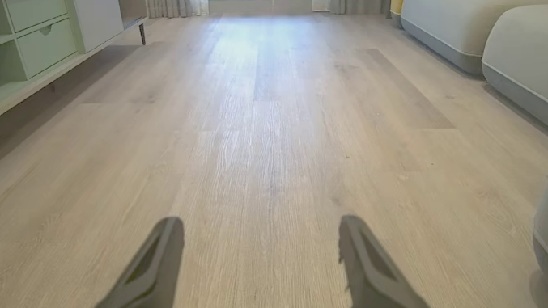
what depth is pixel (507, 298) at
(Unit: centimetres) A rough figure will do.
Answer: 71
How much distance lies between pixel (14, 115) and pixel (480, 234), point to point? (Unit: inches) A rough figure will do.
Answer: 68
